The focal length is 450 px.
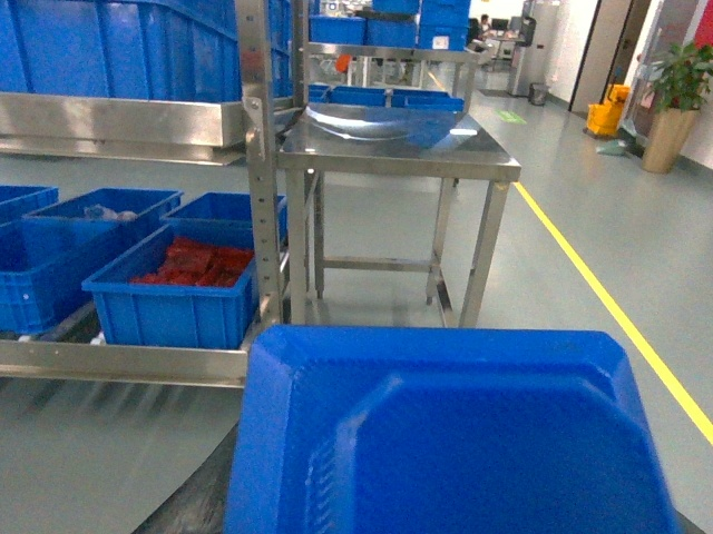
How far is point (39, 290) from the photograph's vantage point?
1.07m

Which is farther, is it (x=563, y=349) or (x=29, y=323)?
(x=29, y=323)

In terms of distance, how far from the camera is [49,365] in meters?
1.06

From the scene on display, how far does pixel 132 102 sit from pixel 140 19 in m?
0.13

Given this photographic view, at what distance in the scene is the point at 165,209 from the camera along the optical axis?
170.8 cm

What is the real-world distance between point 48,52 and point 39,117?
10.5cm

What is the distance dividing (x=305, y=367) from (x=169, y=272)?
4.283 feet

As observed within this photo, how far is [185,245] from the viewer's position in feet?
4.61

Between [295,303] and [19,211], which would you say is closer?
[295,303]

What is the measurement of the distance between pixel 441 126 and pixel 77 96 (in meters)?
0.95

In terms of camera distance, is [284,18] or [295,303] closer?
[295,303]

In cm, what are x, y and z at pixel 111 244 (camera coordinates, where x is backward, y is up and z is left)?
(-137.5, 10.4, 77.8)

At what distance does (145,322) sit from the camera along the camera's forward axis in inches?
41.25

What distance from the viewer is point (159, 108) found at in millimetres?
751

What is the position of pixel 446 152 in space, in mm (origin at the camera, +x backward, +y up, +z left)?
(-1078, 301, -191)

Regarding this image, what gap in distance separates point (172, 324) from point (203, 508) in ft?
3.51

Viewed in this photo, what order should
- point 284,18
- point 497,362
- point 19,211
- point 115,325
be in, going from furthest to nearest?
point 19,211 > point 284,18 > point 115,325 > point 497,362

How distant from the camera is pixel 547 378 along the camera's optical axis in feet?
0.22

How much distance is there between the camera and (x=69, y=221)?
139.2 centimetres

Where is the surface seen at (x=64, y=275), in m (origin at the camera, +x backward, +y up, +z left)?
(-1.149, 0.007, 0.774)

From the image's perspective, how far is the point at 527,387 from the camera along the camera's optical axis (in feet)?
0.21

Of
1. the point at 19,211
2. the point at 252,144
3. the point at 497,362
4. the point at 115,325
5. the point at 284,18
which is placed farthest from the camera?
the point at 19,211

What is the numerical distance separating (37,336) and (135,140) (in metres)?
0.64
